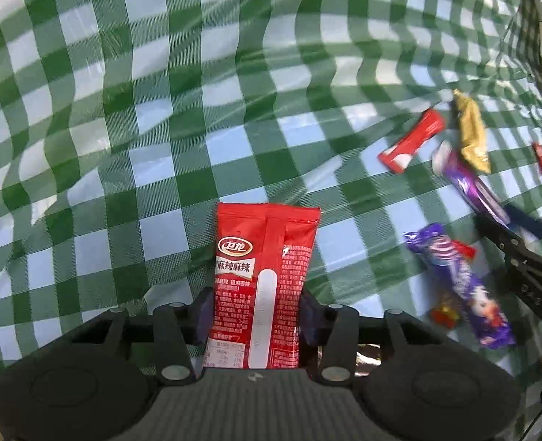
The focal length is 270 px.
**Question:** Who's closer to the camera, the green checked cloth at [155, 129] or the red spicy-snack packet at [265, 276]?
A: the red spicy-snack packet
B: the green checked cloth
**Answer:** A

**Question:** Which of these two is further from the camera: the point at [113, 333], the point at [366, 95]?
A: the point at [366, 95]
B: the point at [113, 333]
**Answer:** A

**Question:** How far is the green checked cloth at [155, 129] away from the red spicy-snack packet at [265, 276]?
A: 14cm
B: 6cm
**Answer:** A

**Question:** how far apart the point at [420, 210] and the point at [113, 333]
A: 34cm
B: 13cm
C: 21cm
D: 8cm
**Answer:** C

